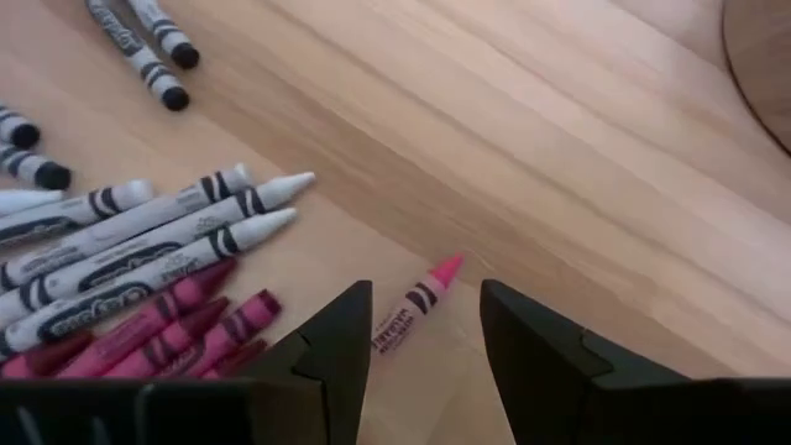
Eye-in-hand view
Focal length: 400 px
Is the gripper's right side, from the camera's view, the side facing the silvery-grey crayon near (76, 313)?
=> no
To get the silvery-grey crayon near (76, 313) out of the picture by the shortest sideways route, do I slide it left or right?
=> left
